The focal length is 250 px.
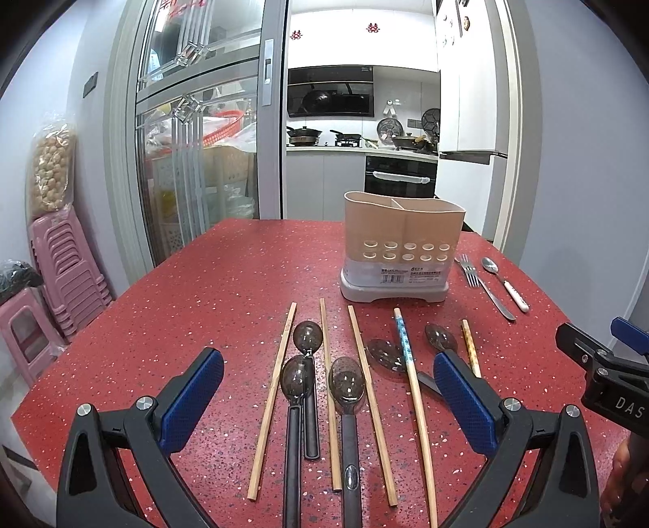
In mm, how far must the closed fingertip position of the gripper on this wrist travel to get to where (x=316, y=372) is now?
103

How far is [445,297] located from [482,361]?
0.395 ft

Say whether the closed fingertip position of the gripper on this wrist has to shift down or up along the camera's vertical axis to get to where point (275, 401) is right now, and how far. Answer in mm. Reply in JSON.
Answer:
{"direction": "down", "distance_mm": 68}

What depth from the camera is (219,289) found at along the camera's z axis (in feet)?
1.140

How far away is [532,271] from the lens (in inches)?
23.97

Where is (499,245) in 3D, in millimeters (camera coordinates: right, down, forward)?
(454, -84, 544)

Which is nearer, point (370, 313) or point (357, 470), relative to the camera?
point (357, 470)

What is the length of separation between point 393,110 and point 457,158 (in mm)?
1640

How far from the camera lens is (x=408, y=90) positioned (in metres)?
1.924

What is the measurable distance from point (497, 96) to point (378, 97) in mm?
2043

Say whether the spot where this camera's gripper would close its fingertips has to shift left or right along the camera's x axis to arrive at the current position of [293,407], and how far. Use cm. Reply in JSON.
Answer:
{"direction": "left", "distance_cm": 2.6}

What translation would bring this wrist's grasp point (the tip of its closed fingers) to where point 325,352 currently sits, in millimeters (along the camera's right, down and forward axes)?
(-2, 38, 107)

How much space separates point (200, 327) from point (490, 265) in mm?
497

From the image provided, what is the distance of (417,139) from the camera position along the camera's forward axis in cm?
186.7

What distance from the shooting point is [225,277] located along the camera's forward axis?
38.1 centimetres

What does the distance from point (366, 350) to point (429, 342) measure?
70 millimetres

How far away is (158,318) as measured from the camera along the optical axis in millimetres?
275

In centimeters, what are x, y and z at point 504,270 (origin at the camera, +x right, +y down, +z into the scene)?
(36.1, -1.6, 41.7)

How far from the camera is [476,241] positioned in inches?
22.16

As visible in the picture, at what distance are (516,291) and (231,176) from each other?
95.7 cm

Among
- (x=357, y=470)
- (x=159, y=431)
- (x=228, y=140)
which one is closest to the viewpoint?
(x=159, y=431)

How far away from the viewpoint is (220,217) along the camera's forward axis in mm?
925

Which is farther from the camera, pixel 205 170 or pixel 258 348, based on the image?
pixel 205 170

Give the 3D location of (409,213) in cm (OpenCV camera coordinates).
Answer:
(9.2, -7.2, 26.4)

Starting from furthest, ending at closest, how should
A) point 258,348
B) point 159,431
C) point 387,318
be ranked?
point 387,318 > point 258,348 > point 159,431

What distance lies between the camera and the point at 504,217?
1.712 feet

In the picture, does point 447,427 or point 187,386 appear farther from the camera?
point 447,427
